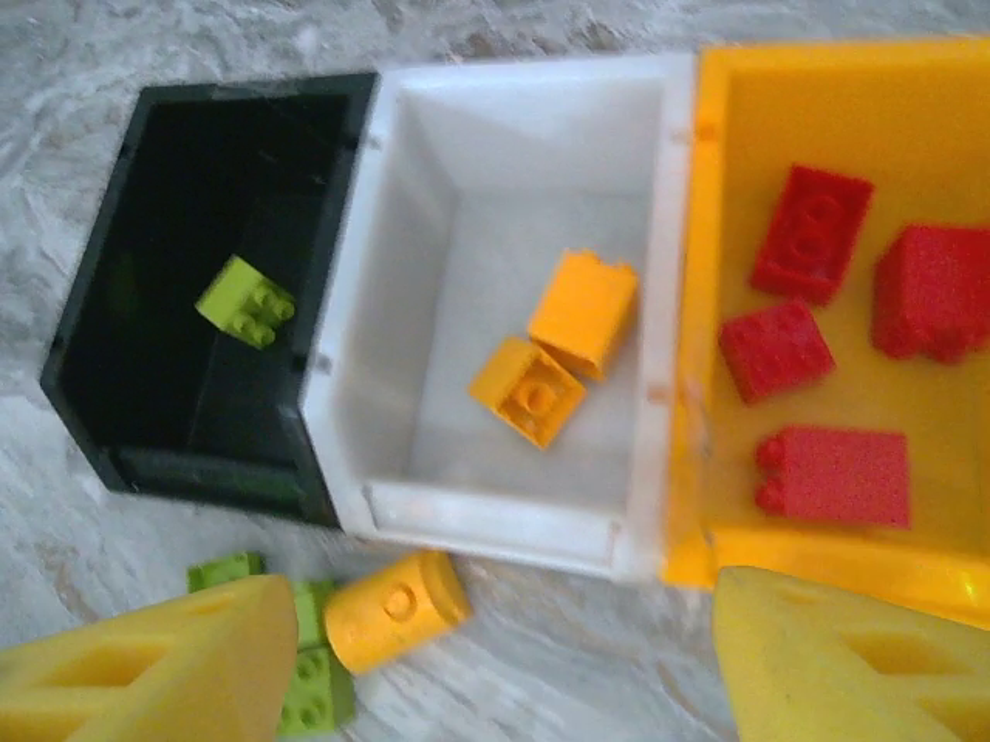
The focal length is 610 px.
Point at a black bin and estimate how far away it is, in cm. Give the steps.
Pixel: (201, 462)
Endpoints: (186, 500), (220, 87)
Span in pixels = √((220 − 186)² + (500 − 87)²) = 414 px
True span ≈ 18.0 cm
Depth = focal length × true span ÷ span in pixels = 610 × 18.0 ÷ 414 = 26.5 cm
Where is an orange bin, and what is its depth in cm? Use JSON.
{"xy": [913, 108], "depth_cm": 20.6}
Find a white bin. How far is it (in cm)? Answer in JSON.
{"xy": [464, 510], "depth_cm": 21.9}
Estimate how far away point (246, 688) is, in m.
0.077
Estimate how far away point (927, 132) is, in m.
0.214
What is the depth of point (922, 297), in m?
0.209
